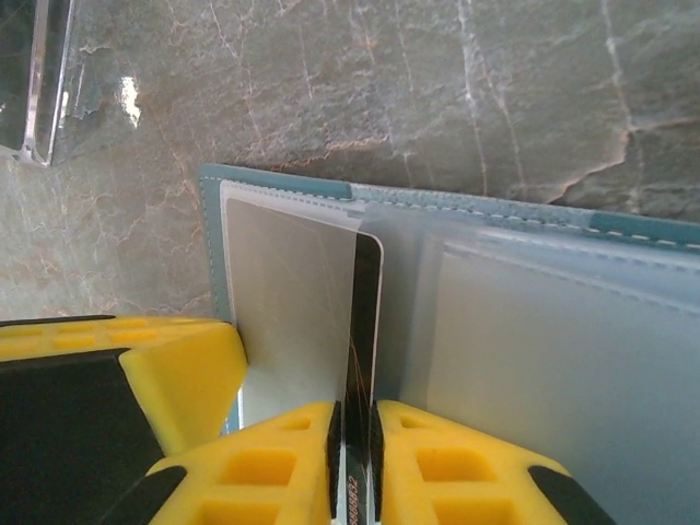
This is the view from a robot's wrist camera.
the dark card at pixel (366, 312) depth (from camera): 9.3 cm
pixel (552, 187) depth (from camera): 6.9 cm
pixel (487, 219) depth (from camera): 7.5 cm
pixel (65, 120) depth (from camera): 17.7 cm
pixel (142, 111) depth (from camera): 14.0 cm
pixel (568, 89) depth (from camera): 6.5 cm
